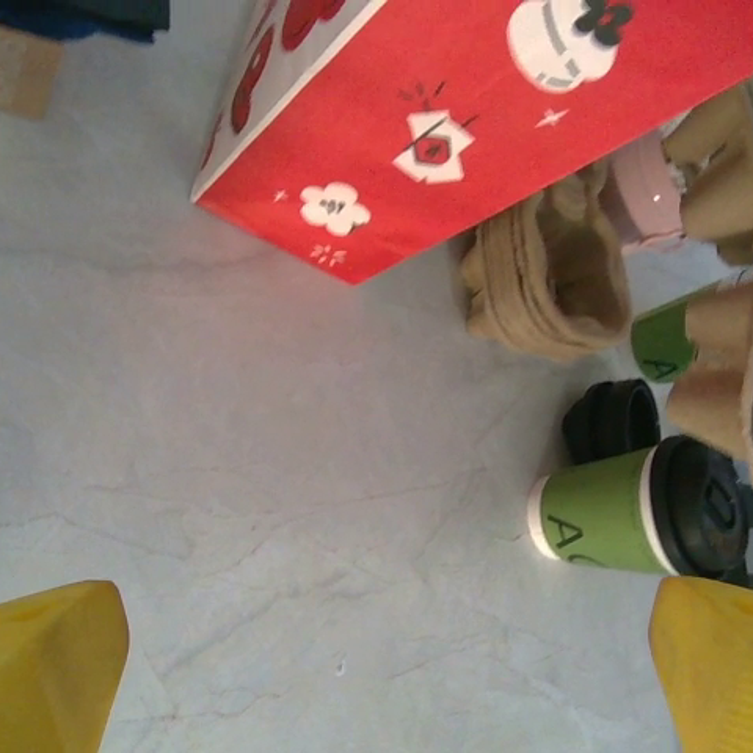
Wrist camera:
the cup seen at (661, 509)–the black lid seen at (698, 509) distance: 20 mm
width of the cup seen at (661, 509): 72 mm
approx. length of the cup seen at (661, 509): 133 mm
